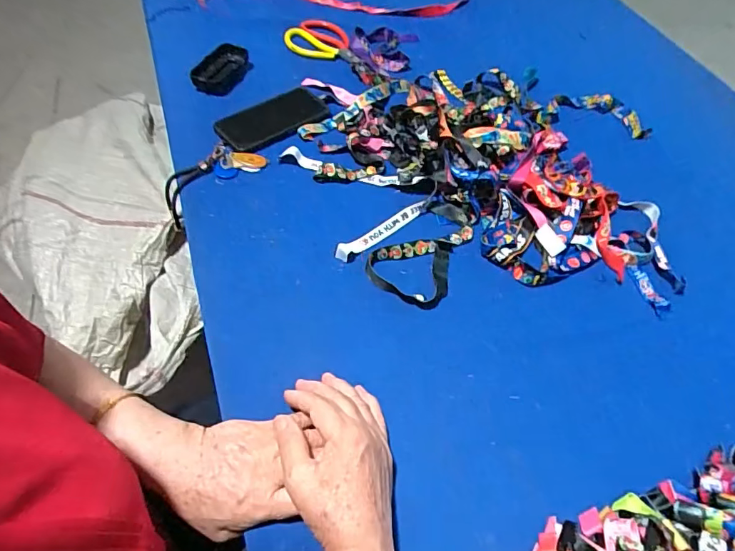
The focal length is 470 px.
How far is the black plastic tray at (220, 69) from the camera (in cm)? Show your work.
Edges: (199, 91), (244, 48)
Real span ≈ 9.9 cm
Apparent span = sqrt((244 - 199)^2 + (91 - 48)^2) = 62 px
Distance from the camera = focal length * real span / apparent span = 470 * 9.9 / 62 = 75.0 cm
